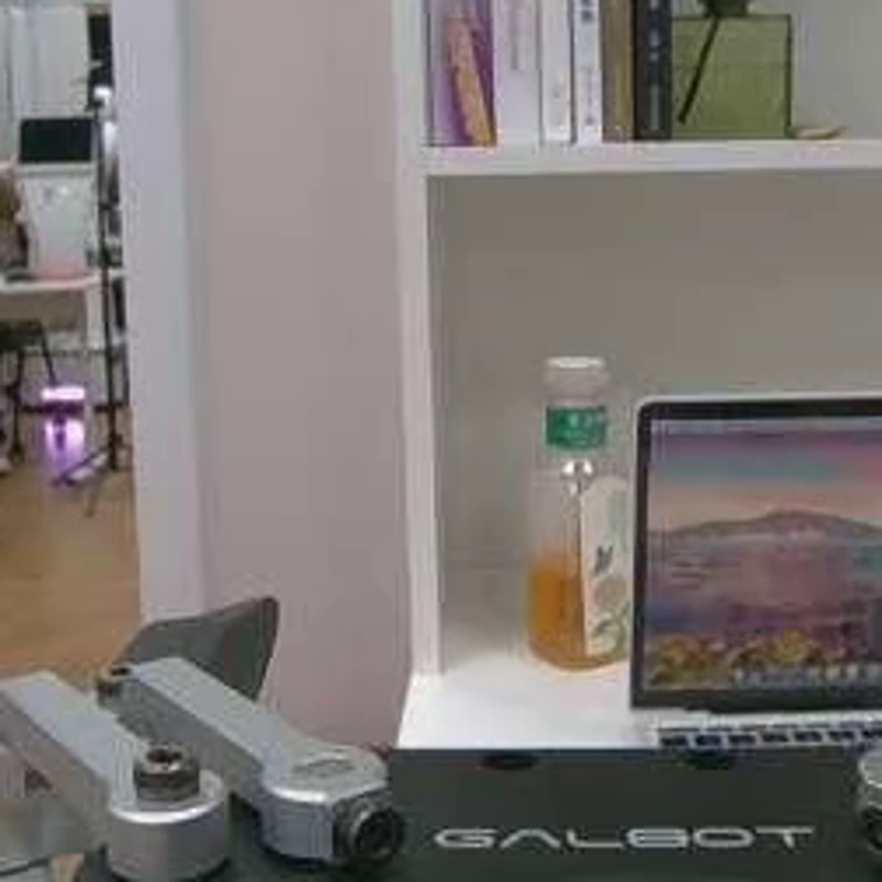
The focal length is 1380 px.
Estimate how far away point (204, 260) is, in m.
1.128
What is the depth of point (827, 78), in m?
1.096
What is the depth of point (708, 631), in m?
0.786
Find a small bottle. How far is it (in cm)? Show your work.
Location: (579, 502)
Opposite edges: (579, 358), (579, 666)
Size in pixels = 666 - 358 = 308 px
Physical size ≈ 20.3 cm
Distance = focal length × physical size / size in pixels = 1380 × 20.3 / 308 = 91.0 cm
